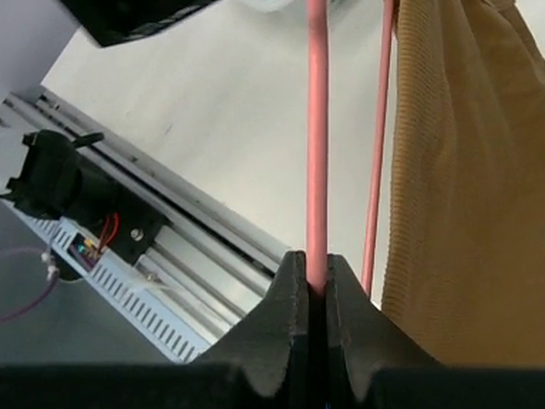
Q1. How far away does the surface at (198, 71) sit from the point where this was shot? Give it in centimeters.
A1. approx. 72.0cm

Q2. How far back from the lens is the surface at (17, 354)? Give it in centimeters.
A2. approx. 71.7cm

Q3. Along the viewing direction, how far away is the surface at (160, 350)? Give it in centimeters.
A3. approx. 61.8cm

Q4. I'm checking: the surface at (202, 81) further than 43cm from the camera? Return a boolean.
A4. true

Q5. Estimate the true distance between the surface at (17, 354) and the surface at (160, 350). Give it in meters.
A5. approx. 0.217m

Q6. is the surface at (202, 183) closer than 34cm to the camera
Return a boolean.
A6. false

